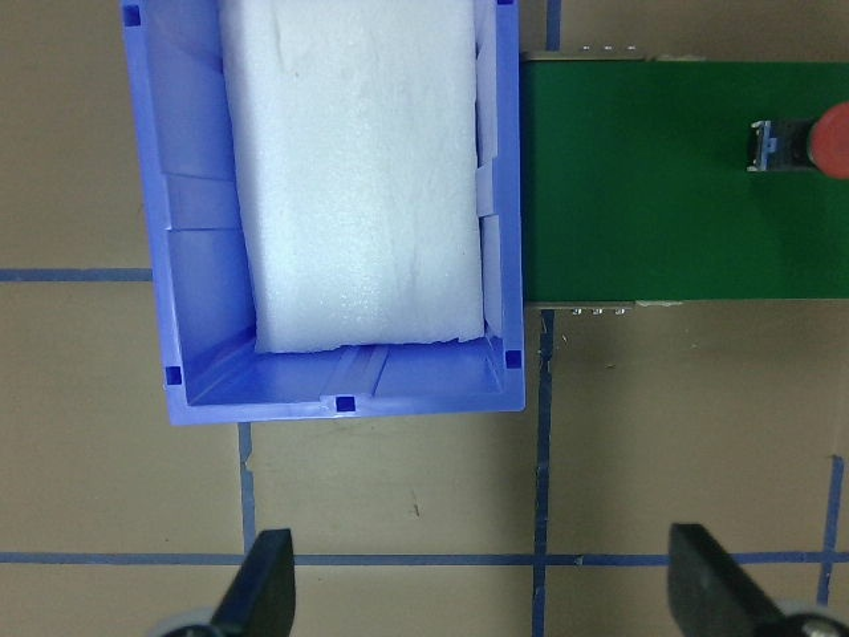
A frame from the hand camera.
In gripper coordinates, how is the red cap at (829, 136) offset from the fingertips? Give it in centimetres.
20.2 centimeters right; 13.7 centimeters up; 18.7 centimeters forward.
